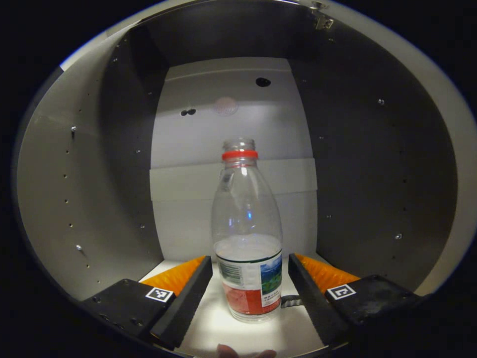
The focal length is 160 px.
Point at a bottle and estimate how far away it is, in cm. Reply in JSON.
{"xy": [247, 233], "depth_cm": 11.0}
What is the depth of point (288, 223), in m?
0.290
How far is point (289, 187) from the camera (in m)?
0.290
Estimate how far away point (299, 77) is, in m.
0.293
